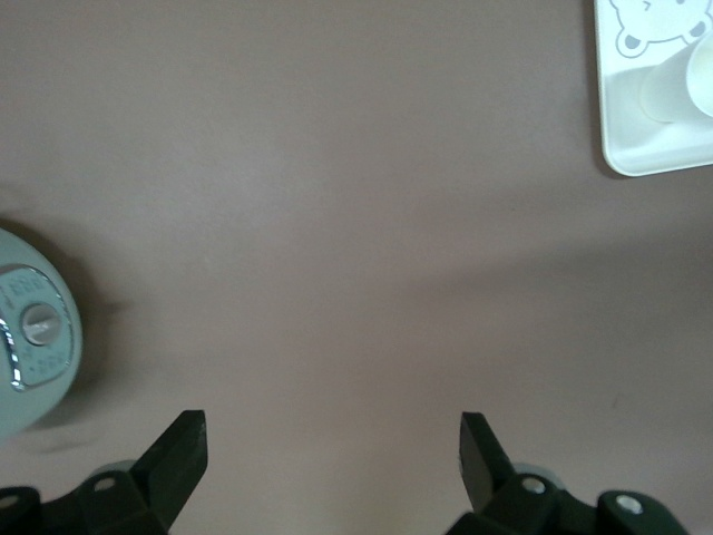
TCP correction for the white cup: right 11.3 in and up 8.0 in
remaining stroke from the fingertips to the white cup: 9.1 in
